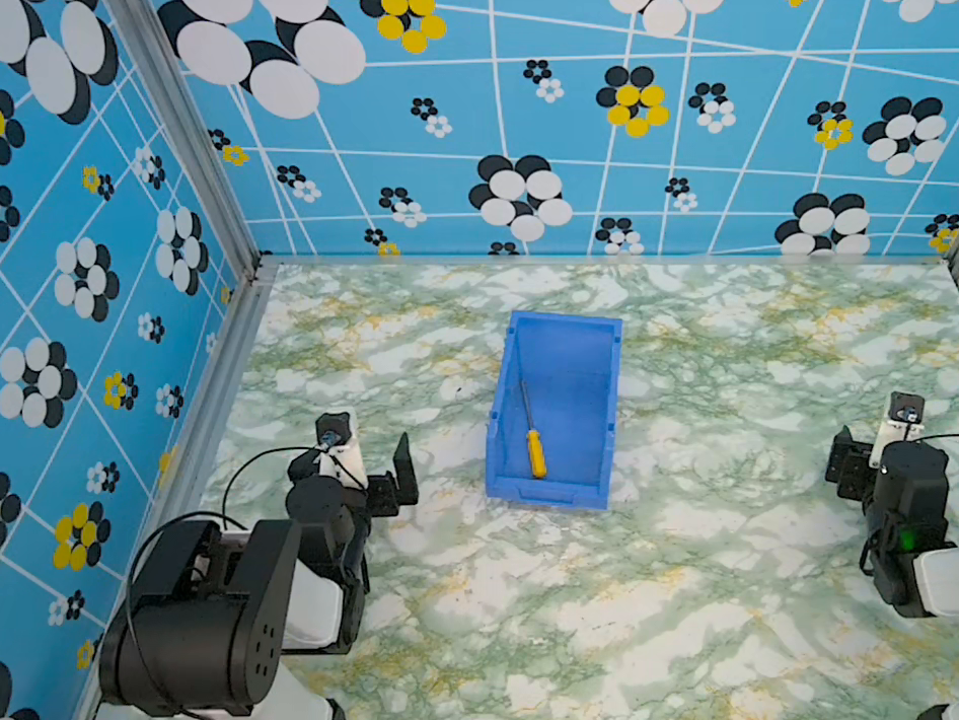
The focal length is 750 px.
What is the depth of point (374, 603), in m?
0.878
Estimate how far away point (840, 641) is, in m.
0.851
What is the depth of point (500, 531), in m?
0.930
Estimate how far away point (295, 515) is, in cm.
70.6
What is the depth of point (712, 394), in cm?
106.4
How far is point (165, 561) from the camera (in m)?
0.507
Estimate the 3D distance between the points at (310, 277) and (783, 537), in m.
0.810
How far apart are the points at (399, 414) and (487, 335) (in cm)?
18.1
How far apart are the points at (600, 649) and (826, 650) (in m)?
0.254
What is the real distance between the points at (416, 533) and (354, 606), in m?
0.213
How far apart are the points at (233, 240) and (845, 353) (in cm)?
97.6
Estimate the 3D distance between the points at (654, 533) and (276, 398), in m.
0.561
